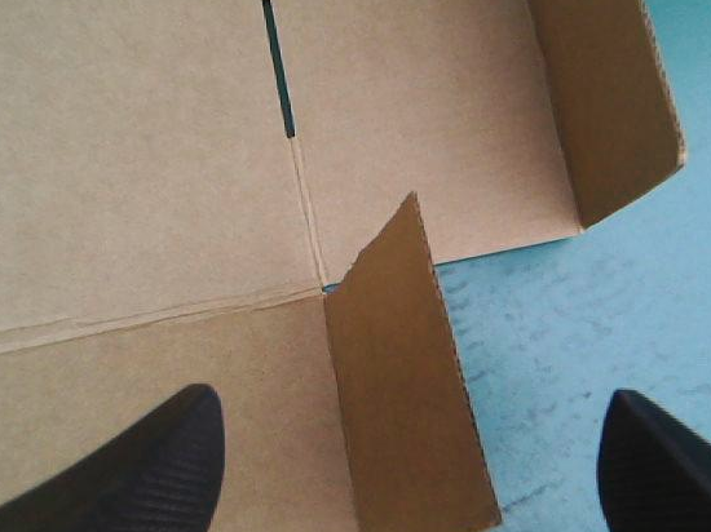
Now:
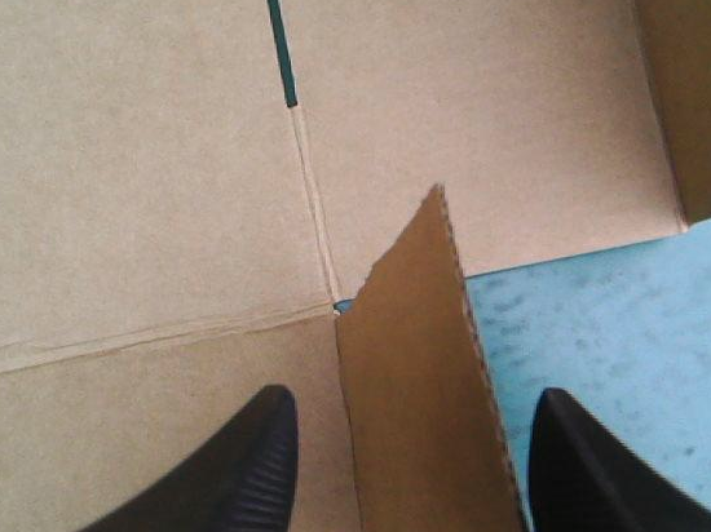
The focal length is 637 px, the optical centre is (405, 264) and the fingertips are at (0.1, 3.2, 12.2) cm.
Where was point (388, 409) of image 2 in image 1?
[370, 364]
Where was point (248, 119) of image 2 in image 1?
[256, 146]
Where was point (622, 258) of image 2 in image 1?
[538, 253]
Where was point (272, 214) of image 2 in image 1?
[274, 219]
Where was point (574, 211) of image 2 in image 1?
[504, 218]
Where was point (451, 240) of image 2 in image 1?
[424, 237]
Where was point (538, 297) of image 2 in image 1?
[477, 282]
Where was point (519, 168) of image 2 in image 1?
[463, 186]
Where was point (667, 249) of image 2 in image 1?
[570, 247]
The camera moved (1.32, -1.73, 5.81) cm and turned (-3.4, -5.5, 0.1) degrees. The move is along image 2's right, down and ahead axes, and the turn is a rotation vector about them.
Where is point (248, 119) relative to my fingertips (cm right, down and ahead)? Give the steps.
Match in image 1: (256, 146)
Lens distortion: small
With the camera's turn undone = (256, 146) rotated by (3.4, 5.5, -0.1) degrees = (318, 109)
Disparity in x = 318 - 248 = 70 px
Pixels from centre = 318 - 405 = -87 px
Depth = (focal length * move right - pixels from centre * move ahead) / disparity = (637 * 1.32 - (-87) * 5.81) / 70 = (840.84 - (-505.47)) / 70 = 1346.31 / 70 = 19.2 cm
Right of the camera = (x - centre x) * depth / focal length = (248 - 405) * 19.2 / 637 = -4.7 cm
Down from the camera = (y - centre y) * depth / focal length = (119 - 264) * 19.2 / 637 = -4.4 cm
From the fingertips = (right, down, depth) - fingertips = (-4.7, -4.4, 19.2) - (0.1, 3.2, 12.2) = (-4.8, -7.6, 7.0) cm
Would the fingertips close on that exact spot? no
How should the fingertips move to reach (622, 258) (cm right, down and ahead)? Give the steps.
Match in image 1: (538, 253)
Lens distortion: small
With the camera's turn undone = (538, 253) rotated by (3.4, 5.5, -0.1) degrees = (604, 214)
Disparity in y = 214 - 258 = -44 px
Pixels from centre = 214 - 264 = -50 px
Depth = (focal length * move down - pixels from centre * move ahead) / disparity = (637 * (-1.73) - (-50) * 5.81) / (-44) = (-1102.01 - (-290.5)) / (-44) = -811.51 / (-44) = 18.4 cm
Right of the camera = (x - centre x) * depth / focal length = (622 - 405) * 18.4 / 637 = 6.3 cm
Down from the camera = (y - centre y) * depth / focal length = (258 - 264) * 18.4 / 637 = -0.2 cm
From the fingertips = (right, down, depth) - fingertips = (6.3, -0.2, 18.4) - (0.1, 3.2, 12.2) = (6.2, -3.4, 6.2) cm
Would the fingertips close on that exact spot? no
